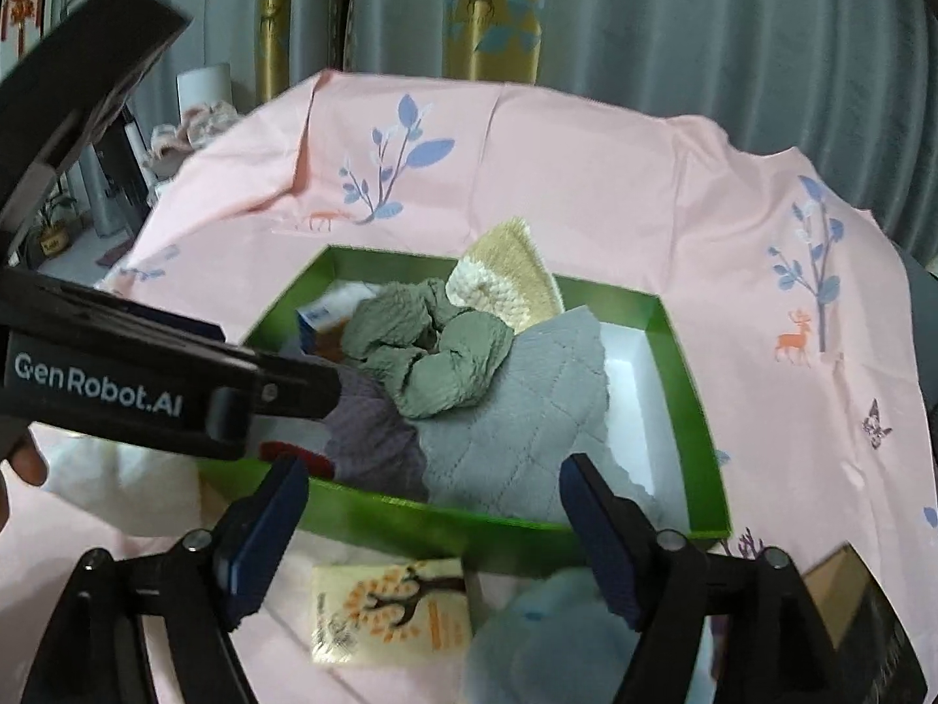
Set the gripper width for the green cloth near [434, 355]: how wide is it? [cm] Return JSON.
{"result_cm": 7.5}

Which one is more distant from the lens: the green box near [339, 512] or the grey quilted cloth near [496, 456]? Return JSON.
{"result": "grey quilted cloth"}

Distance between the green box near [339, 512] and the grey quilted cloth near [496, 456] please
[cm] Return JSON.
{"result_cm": 8.1}

